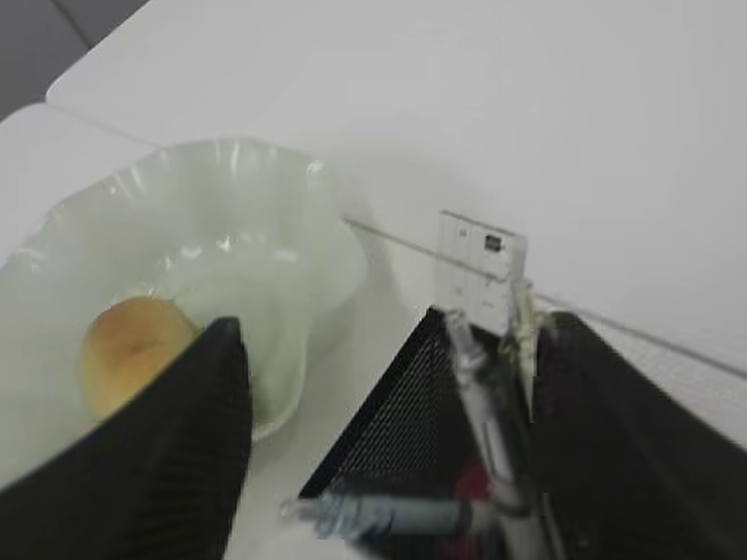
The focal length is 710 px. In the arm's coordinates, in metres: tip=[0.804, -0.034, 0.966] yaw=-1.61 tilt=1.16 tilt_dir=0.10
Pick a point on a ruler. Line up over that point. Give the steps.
Ruler: pixel (479, 264)
Going straight down, the gripper lands at: (503, 533)
Error right in the image ≈ 0.008 m (measured in the arm's xy plane; from this camera angle, the point appears left of the landing spot)
Error up in the image ≈ 0.060 m
Image right, in the arm's axes = (cos(yaw), sin(yaw)) = (cos(-1.61), sin(-1.61)) = (-0.039, -0.999)
Image up, in the arm's axes = (-sin(yaw), cos(yaw)) = (0.999, -0.039)
Move = error right * image right + error up * image up = 0.008 * (-0.039, -0.999) + 0.060 * (0.999, -0.039) = (0.060, -0.010) m
New position = tip + move = (0.804, -0.034) + (0.060, -0.010) = (0.864, -0.044) m
Distance to move = sqrt(0.060^2 + (-0.010)^2) = 0.061 m
Lined up before moving (within 0.02 m)? 0.061 >= 0.02, so no
